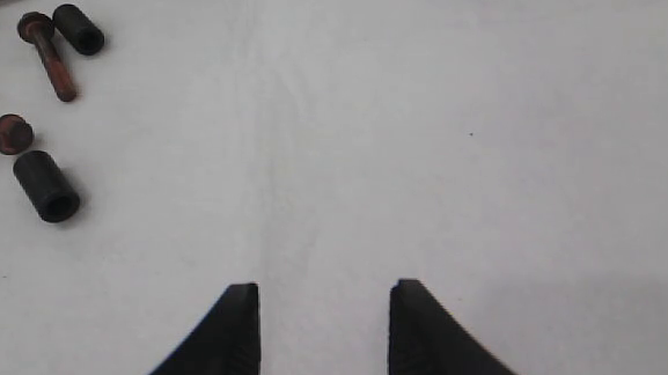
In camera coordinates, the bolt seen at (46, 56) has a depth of 32 cm.
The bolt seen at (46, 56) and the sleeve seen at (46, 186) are 11 cm apart.
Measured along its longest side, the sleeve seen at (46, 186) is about 4 cm.
